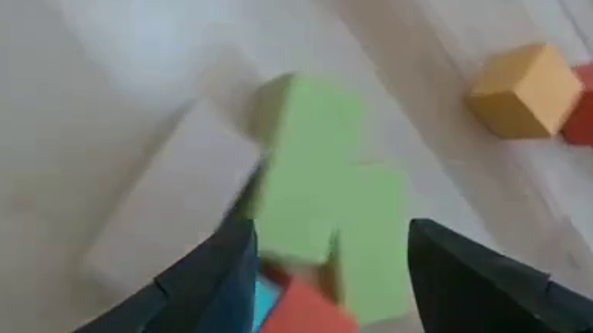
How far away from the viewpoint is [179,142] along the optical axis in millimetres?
155

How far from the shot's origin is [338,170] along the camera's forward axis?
17.4 cm

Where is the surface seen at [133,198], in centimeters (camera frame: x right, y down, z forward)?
(-4.8, 0.9, 14.9)

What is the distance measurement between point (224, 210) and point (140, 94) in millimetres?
56

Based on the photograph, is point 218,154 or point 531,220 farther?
point 531,220

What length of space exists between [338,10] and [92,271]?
0.454 ft

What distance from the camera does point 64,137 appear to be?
0.557 feet

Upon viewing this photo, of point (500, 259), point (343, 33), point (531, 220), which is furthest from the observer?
point (531, 220)

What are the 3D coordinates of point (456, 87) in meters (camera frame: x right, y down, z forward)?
(0.074, -0.036, 0.232)

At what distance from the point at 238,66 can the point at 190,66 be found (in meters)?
0.019

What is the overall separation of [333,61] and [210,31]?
0.052 metres

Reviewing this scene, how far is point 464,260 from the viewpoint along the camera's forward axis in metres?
0.084

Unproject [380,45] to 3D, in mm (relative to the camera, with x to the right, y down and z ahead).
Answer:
(36, -52, 217)

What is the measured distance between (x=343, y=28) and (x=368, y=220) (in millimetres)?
80

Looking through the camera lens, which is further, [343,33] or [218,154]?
[343,33]

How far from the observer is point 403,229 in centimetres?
20.7

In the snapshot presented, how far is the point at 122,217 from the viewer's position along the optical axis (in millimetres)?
148

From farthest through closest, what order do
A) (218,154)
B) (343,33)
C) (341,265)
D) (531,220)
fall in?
1. (531,220)
2. (343,33)
3. (341,265)
4. (218,154)

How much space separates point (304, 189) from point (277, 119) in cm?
2.5

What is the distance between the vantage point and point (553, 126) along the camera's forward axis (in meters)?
0.212

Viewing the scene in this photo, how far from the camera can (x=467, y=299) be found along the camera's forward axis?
82 millimetres

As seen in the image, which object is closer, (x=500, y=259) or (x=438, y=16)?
(x=500, y=259)

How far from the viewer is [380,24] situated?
0.711ft
